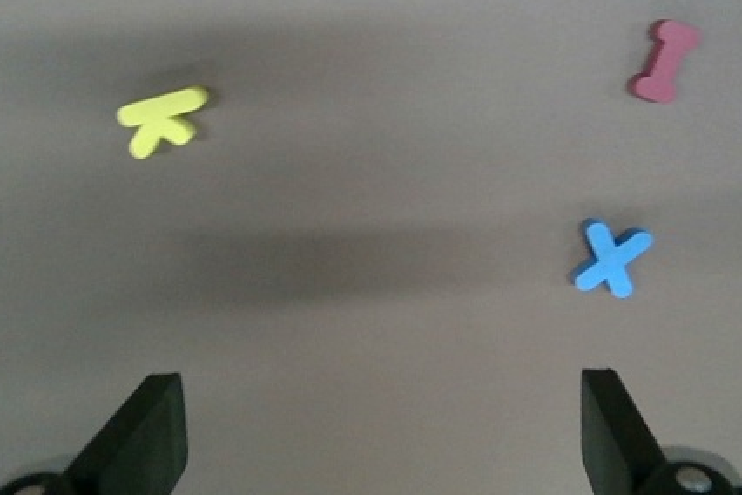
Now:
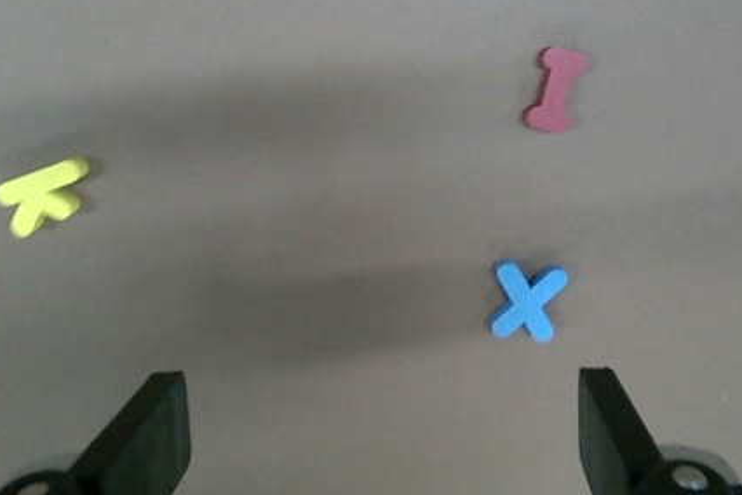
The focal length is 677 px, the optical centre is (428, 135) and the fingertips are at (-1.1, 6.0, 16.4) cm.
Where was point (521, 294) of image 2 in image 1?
[606, 252]
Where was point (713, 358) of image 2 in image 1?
out of view
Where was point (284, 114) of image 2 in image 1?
[403, 62]
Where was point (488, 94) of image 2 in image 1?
[599, 61]
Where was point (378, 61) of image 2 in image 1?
[499, 19]
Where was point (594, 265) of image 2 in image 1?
[677, 231]
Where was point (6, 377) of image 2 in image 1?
[110, 291]
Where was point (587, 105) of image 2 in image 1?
[692, 78]
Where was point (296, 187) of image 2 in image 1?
[406, 133]
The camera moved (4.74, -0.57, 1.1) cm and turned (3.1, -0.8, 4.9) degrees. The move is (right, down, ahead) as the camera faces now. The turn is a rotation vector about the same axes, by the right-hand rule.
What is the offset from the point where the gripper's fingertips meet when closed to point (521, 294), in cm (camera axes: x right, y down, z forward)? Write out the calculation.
Match in image 1: (606, 252)
Lens distortion: small
With the camera's turn undone = (606, 252) rotated by (-3.1, 0.8, -4.9) degrees = (629, 274)
Disparity in x = 629 - 521 = 108 px
Pixels from centre = 629 - 428 = 201 px
Depth = (focal length · move right - pixels from centre · move ahead) / disparity = (677 · 4.74 - 201 · 1.1) / 108 = (3208.98 - 221.1) / 108 = 2987.88 / 108 = 27.7 cm
Right of the camera = (x - centre x) · depth / focal length = (521 - 428) · 27.7 / 677 = 3.8 cm
Down from the camera = (y - centre y) · depth / focal length = (294 - 135) · 27.7 / 677 = 6.5 cm
Offset = (right, down, depth) - fingertips = (3.8, 6.5, 27.7) - (-1.1, 6.0, 16.4) = (4.9, 0.5, 11.3) cm
Between the fingers? no
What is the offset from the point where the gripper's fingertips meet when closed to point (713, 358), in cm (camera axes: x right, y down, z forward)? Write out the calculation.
Match in image 1: out of view, so can't triangulate
Estimated depth ≈ 28.8 cm
Right of the camera = (x - centre x) · depth / focal length = (713 - 428) · 28.8 / 677 = 12.1 cm
Down from the camera = (y - centre y) · depth / focal length = (358 - 135) · 28.8 / 677 = 9.5 cm
Offset = (right, down, depth) - fingertips = (12.1, 9.5, 28.8) - (-1.1, 6.0, 16.4) = (13.2, 3.5, 12.4) cm
Between the fingers? no
